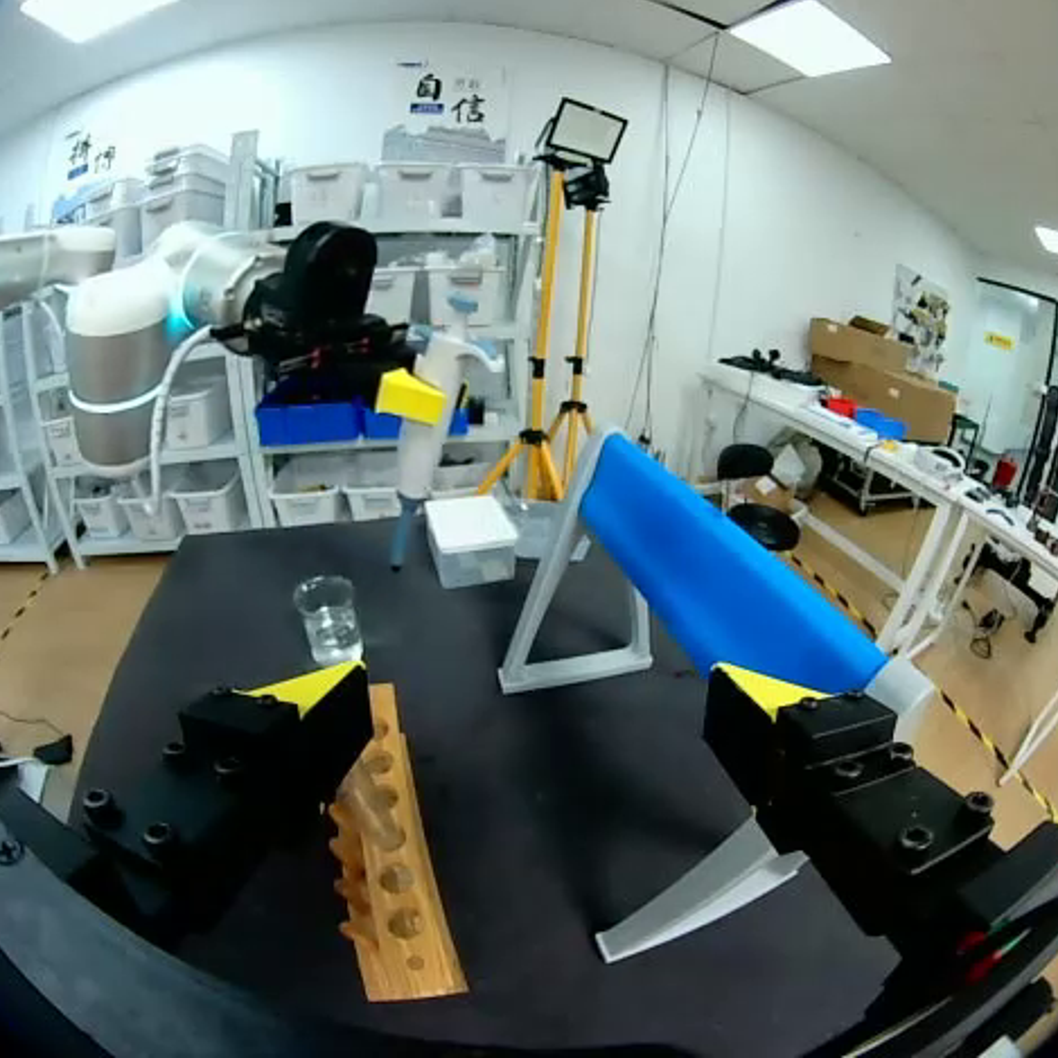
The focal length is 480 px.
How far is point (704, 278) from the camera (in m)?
2.461
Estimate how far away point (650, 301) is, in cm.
241.6
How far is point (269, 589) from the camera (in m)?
0.561
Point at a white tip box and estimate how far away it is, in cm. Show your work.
Location: (477, 542)
Edges: (431, 547), (518, 531)
Span in the image = sqrt((518 - 431)^2 + (547 - 531)^2) = 88 px
True span ≈ 11.4 cm
Distance from the camera = focal length * true span / span in the image = 480 * 11.4 / 88 = 62.2 cm
